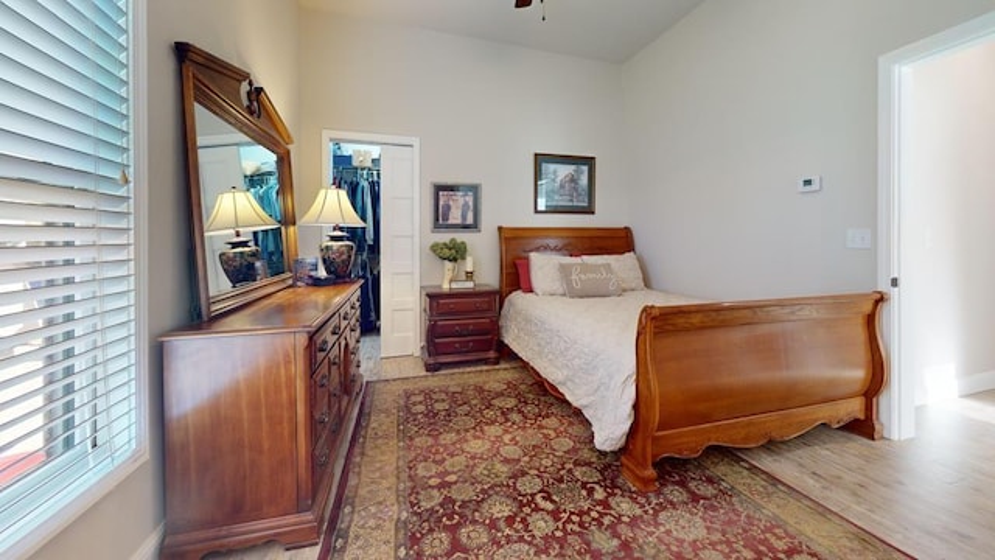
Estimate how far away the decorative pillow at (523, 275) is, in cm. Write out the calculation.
Endpoints: (521, 257), (525, 292)
Physical size ≈ 35.1 cm
Apparent size = √((525 − 521)² + (292 − 257)²) = 35 px
Focal length ≈ 390 px
Distance from the camera = focal length × physical size ÷ apparent size = 390 × 35.1 ÷ 35 = 391.1 cm
